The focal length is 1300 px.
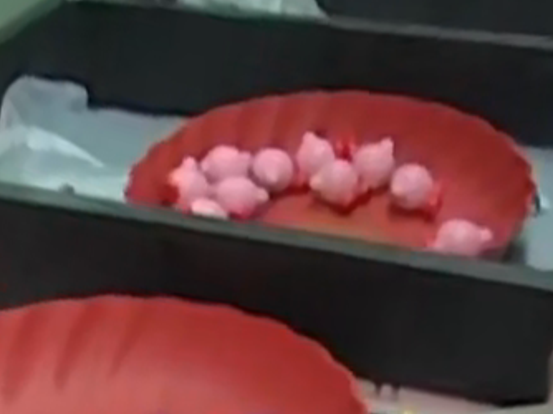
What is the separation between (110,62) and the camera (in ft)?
3.18

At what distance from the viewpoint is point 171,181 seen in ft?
2.68

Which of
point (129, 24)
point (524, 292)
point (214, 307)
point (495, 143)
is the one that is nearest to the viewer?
point (524, 292)

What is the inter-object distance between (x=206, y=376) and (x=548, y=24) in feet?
1.23

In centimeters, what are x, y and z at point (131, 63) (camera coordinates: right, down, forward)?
(-11.0, -10.9, 98.6)

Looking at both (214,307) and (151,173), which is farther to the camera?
(151,173)

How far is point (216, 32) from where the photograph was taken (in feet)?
3.12

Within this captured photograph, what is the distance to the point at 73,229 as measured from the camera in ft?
2.25

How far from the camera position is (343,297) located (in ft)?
2.13

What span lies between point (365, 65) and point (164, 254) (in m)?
0.34

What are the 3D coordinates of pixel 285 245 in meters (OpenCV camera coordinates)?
(0.004, 0.019, 0.643)

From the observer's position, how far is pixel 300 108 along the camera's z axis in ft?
2.80

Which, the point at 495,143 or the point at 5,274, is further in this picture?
the point at 495,143

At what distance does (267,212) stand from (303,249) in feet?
0.64

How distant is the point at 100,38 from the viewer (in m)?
0.95

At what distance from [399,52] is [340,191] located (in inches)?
5.02

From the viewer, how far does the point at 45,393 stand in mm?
664

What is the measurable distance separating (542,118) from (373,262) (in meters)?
0.29

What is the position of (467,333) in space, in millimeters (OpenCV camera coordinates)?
(95, 63, 649)

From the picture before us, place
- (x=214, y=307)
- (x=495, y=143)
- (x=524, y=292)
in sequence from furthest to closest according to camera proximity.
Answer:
(x=495, y=143)
(x=214, y=307)
(x=524, y=292)

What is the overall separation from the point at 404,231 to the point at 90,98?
29.2cm

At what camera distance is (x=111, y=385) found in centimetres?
67.0

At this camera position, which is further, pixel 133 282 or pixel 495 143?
pixel 495 143
